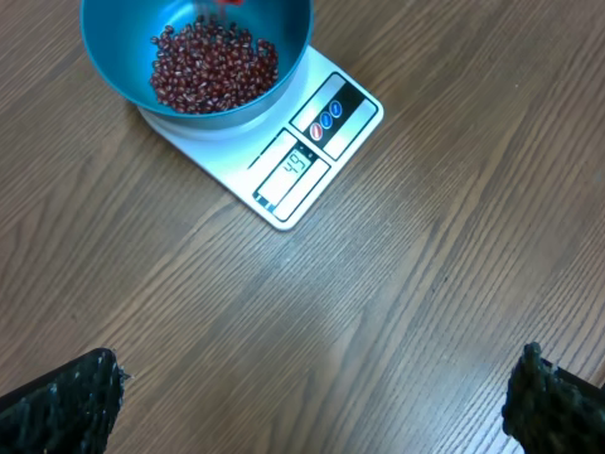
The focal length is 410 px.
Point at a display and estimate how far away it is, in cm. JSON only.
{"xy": [295, 164], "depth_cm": 36.5}
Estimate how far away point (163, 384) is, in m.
0.343
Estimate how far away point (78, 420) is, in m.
0.080
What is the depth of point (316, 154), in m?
0.369
